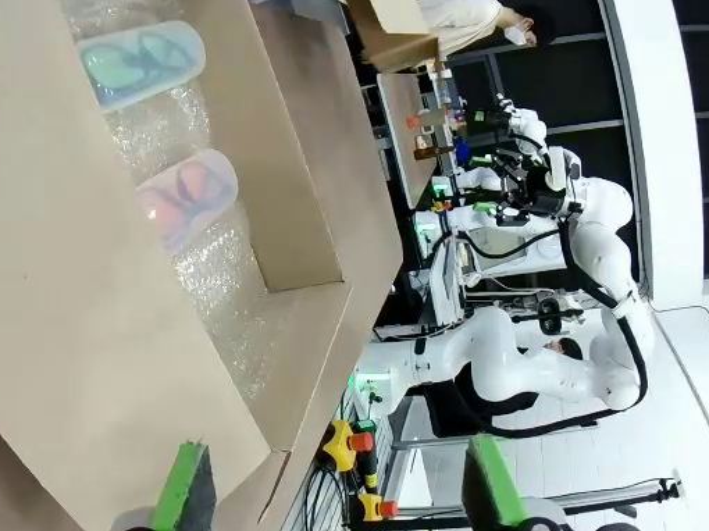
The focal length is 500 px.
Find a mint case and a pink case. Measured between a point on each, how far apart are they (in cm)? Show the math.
Mint case: at (138, 61), depth ≈ 35.1 cm
Pink case: at (185, 195), depth ≈ 42.5 cm
Offset in the image plane ≈ 10.2 cm
Depth offset = 42.5 - 35.1 = 7.4 cm
Distance = √(offset in the image plane² + depth offset²) = √(10.2² + 7.4²) = 12.6 cm
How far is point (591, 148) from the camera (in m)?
4.362
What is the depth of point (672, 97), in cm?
351.7
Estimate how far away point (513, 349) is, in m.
1.123
